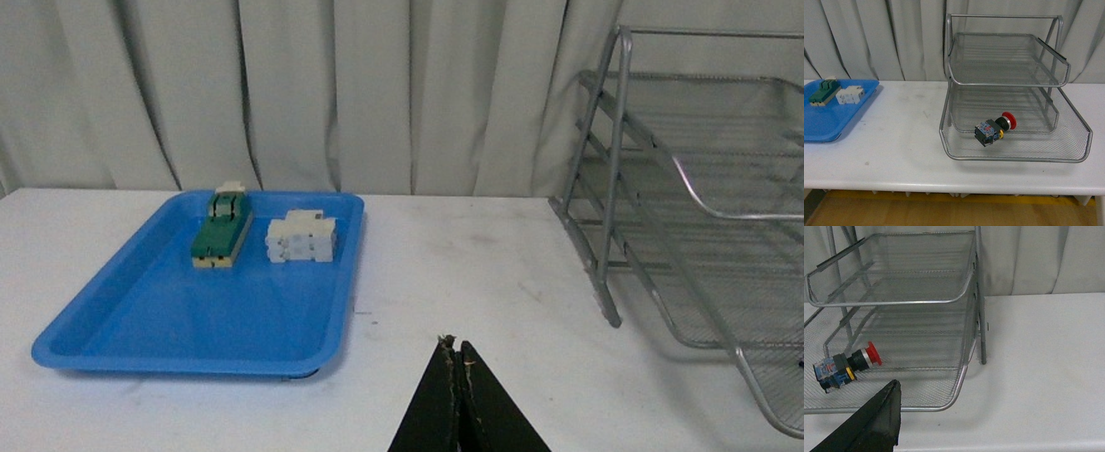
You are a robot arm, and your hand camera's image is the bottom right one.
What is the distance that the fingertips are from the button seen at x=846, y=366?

Close to 304 mm.

